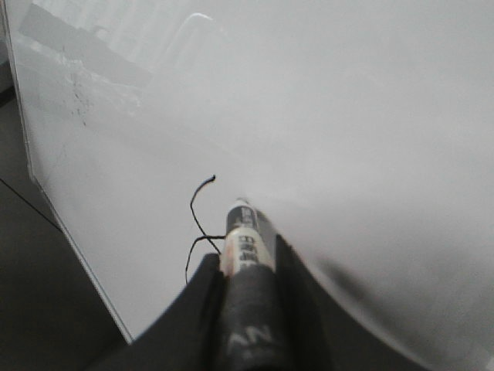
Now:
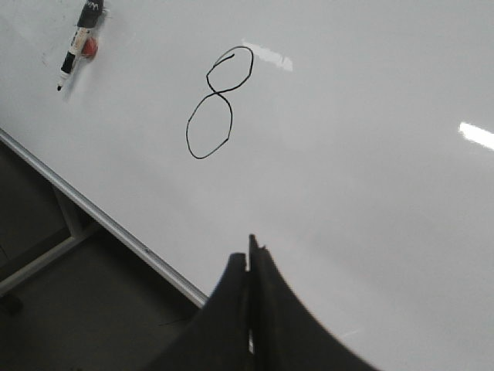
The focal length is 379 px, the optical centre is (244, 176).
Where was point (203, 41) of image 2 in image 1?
[175, 147]
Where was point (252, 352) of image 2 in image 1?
on the gripper
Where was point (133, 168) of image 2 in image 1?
[149, 307]
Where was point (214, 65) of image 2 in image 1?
[196, 187]
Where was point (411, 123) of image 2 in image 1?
out of view
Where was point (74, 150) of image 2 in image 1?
[102, 263]
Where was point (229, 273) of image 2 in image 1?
on the gripper
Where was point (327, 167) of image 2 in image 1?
out of view
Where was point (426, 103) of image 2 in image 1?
out of view
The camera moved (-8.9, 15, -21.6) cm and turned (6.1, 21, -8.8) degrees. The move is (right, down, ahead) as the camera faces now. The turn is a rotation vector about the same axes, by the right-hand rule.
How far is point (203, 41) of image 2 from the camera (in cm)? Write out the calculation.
Match in image 1: (175, 147)
Lens distortion: small
With the camera's turn undone = (175, 147) rotated by (-6.1, -21, 8.8) degrees = (18, 163)
Parallax in x = 18 - 203 = -185 px
Pixels from centre = 18 - 244 = -226 px
Depth = (focal length × move right - pixels from centre × move ahead) / parallax = (379 × (-8.9) - (-226) × (-21.6)) / (-185) = (-3373.1 - 4881.6) / (-185) = -8254.7 / (-185) = 44.6 cm
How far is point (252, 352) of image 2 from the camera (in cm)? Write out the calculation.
Match in image 1: it moves with the camera, so can't triangulate
Estimated depth ≈ 9.6 cm
